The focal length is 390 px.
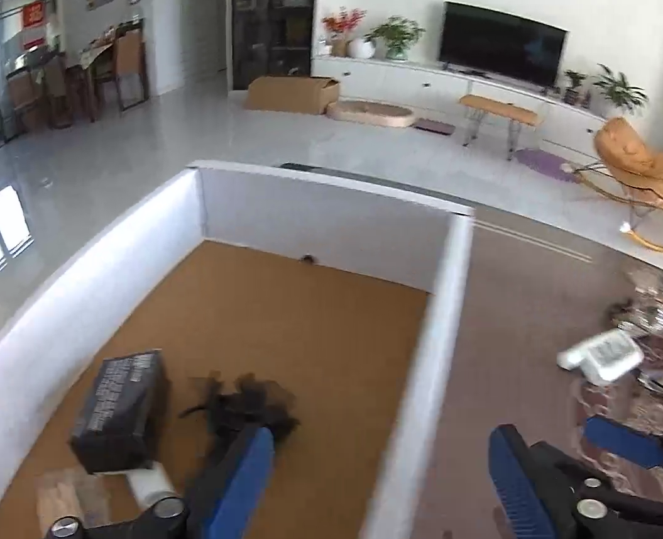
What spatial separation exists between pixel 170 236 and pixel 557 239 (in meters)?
0.525

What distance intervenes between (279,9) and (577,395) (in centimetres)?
334.6

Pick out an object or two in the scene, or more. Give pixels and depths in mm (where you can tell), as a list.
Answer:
- white container (452, 297)
- white tube (150, 485): 209 mm
- black box (118, 410): 227 mm

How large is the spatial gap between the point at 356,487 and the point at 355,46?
302.8cm

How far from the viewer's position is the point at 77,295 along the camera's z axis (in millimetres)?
301

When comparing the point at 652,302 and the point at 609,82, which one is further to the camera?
the point at 609,82

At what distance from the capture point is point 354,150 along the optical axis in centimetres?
217.5

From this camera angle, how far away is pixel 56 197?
1987 millimetres

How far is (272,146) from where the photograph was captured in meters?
2.244

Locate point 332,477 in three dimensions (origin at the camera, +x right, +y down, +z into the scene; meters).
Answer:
(-0.002, 0.150, 0.254)

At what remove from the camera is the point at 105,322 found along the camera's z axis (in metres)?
0.337

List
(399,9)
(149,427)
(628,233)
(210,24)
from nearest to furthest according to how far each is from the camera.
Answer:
(149,427)
(628,233)
(399,9)
(210,24)

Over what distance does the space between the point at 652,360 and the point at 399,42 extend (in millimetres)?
2846

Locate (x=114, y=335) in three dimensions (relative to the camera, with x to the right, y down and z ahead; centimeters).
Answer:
(-22.6, 5.9, 35.1)

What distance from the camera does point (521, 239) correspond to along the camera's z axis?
0.502 metres

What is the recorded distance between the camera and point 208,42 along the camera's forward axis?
3742mm

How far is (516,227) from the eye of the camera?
525mm

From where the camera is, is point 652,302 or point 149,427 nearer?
point 149,427
